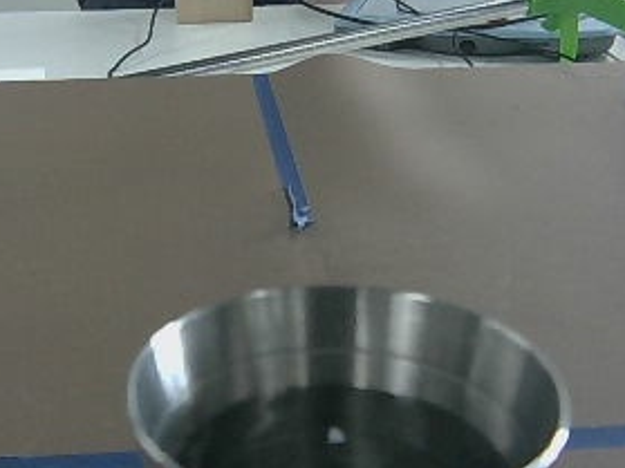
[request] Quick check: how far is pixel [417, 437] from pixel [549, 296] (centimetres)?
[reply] 22.6
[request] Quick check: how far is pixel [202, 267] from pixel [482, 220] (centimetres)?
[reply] 12.8
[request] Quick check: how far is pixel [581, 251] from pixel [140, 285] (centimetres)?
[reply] 18.0
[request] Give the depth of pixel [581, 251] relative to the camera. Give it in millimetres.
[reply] 435
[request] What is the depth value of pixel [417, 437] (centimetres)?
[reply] 18.7
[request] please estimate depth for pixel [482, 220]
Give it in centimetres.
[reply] 46.3
